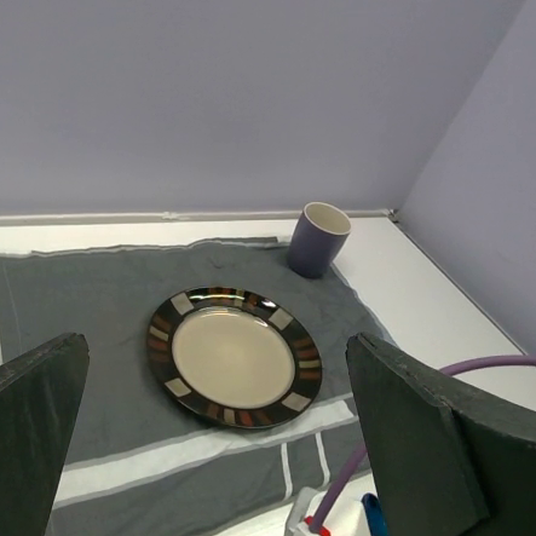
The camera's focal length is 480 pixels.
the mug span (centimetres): 12.1
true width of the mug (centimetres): 7.5
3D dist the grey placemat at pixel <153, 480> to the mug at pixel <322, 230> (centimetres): 42.5
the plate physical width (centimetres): 22.1
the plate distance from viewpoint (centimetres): 59.1
